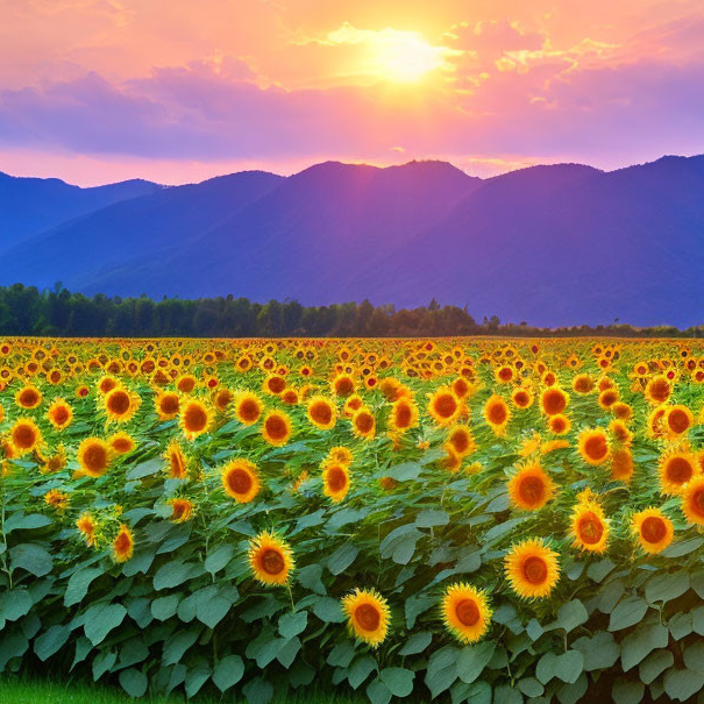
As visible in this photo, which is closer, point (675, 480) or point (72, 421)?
point (675, 480)

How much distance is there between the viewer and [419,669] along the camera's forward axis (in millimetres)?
6397

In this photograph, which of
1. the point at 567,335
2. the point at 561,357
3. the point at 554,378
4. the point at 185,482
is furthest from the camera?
the point at 567,335

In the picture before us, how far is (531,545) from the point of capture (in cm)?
590

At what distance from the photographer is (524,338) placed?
4757cm

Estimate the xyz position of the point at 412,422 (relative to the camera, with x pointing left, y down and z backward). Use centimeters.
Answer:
(-42, 50, -719)

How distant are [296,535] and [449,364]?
7538mm

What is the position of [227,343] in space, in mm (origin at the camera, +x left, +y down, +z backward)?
(3510, -229, -28806)

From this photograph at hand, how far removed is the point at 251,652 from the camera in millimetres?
6484

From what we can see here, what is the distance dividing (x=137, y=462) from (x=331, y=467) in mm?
1889

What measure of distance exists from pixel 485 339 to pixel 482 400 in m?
32.2

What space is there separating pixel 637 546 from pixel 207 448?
3091mm

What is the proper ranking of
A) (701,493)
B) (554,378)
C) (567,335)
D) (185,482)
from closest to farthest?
(701,493)
(185,482)
(554,378)
(567,335)

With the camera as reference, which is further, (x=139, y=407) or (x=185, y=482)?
(x=139, y=407)

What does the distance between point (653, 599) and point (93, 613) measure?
3497 mm

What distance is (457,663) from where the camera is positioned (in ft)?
20.2

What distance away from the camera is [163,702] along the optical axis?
6.56 m

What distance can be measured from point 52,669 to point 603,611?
3.90 meters

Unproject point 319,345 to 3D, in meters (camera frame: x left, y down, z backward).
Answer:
(0.82, -0.18, -25.69)

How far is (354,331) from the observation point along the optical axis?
61055mm

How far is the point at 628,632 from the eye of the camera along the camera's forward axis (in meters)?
6.09

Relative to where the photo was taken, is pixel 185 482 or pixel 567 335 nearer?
pixel 185 482

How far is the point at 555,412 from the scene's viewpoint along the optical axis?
301 inches
